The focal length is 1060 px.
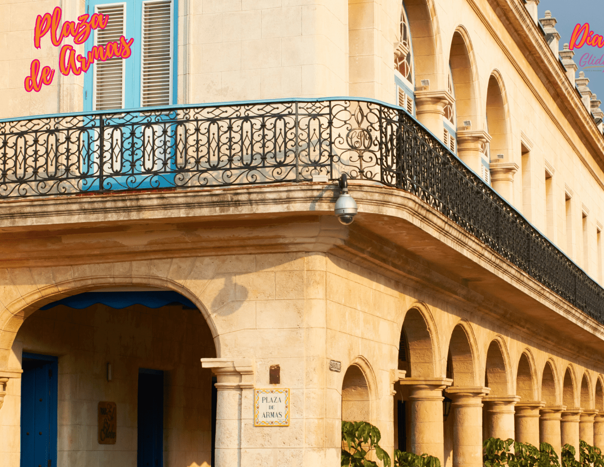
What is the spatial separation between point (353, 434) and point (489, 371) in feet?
23.7

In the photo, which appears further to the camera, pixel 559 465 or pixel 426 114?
pixel 559 465

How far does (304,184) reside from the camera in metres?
10.8

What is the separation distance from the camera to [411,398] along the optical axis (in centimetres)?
1493

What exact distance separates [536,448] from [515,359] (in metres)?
1.63

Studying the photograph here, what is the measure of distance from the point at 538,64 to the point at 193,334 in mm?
9650

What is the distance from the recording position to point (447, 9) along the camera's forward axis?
1625 centimetres

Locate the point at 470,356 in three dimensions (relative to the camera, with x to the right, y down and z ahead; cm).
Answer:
(264, 192, 1656)

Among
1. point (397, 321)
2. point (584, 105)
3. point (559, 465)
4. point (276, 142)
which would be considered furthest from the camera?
point (584, 105)

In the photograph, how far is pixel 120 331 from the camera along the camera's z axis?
51.0 feet

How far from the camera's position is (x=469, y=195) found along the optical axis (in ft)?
46.8

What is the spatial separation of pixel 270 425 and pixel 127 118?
3914mm

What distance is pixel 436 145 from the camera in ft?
42.4

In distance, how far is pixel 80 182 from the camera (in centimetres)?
1200

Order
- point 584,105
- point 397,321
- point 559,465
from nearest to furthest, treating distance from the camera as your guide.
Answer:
point 397,321
point 559,465
point 584,105

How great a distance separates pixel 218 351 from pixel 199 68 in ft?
10.9

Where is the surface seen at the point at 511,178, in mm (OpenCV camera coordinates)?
(3857, -1008, 19478)

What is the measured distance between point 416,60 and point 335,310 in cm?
544

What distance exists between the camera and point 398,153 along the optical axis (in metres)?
11.6

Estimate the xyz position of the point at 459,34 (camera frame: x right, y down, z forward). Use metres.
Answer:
(2.55, -3.22, 17.15)

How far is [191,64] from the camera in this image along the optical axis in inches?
488

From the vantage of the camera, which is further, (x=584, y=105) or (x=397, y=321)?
(x=584, y=105)
